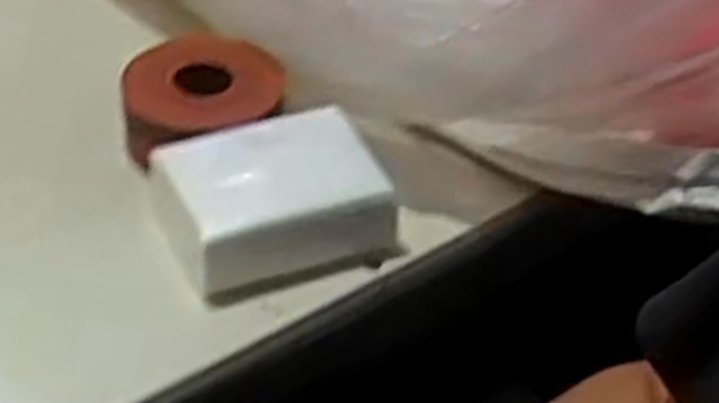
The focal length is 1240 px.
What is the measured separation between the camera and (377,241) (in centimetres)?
69.4

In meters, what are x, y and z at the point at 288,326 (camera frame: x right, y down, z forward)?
(-0.038, 0.066, 0.653)

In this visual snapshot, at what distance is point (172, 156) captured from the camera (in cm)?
68.4

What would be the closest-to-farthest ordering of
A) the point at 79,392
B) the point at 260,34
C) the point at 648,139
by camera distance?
1. the point at 79,392
2. the point at 648,139
3. the point at 260,34

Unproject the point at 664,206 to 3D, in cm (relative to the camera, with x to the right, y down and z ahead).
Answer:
(16.7, 0.3, 68.8)

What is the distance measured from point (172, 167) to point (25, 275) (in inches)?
4.06

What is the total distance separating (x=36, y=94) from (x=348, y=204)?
0.26 m

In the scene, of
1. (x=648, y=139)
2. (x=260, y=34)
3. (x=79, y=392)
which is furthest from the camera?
(x=260, y=34)

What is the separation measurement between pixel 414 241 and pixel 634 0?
0.18 metres

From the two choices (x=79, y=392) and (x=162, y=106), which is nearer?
(x=79, y=392)

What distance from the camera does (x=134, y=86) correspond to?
0.72 metres

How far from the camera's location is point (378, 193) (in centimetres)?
68.0

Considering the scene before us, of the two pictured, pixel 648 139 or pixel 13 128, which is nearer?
pixel 648 139

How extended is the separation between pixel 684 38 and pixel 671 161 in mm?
78

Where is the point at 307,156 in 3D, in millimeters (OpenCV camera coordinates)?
(-29, -25, 682)

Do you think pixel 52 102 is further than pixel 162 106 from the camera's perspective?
Yes

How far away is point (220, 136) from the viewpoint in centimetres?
69.7

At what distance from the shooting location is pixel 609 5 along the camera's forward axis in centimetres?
65.4

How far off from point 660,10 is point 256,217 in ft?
0.77

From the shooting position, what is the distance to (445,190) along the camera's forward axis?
2.436 feet

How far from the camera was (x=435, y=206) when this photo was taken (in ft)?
2.41

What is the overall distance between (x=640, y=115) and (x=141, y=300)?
28.8cm

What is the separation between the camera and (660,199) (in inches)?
27.15
